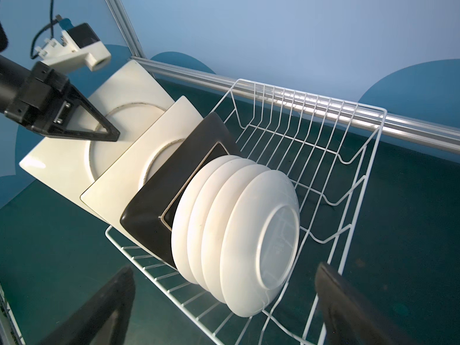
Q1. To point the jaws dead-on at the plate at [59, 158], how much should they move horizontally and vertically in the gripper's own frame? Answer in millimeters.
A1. 204 millimeters to the left, 23 millimeters down.

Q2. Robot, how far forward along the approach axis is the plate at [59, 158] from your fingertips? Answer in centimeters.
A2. 16.7 centimeters.

